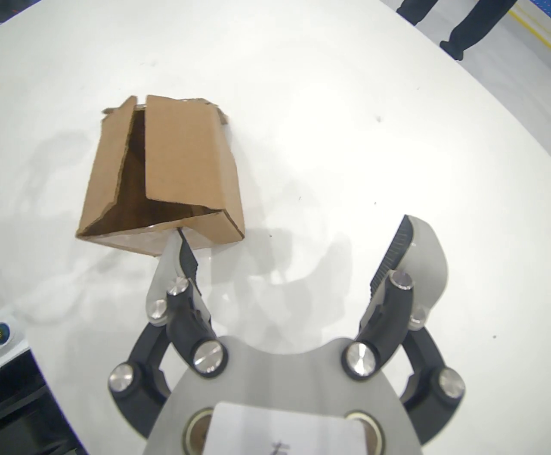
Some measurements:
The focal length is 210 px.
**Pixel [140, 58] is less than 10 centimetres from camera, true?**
no

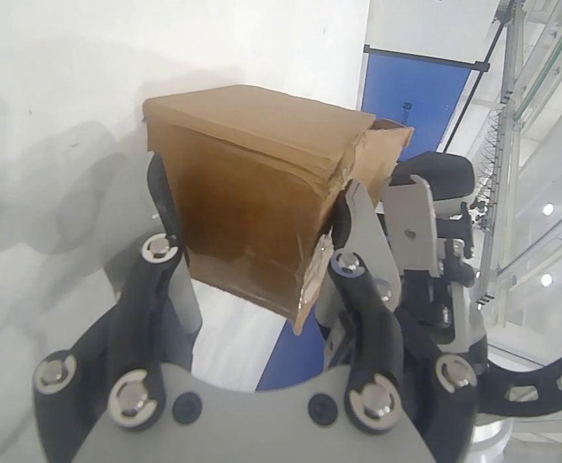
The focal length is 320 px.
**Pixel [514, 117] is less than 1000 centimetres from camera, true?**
yes

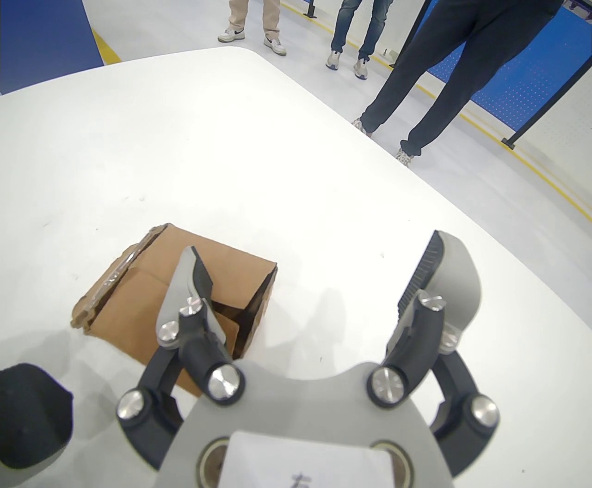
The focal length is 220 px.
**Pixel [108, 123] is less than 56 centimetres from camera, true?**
yes

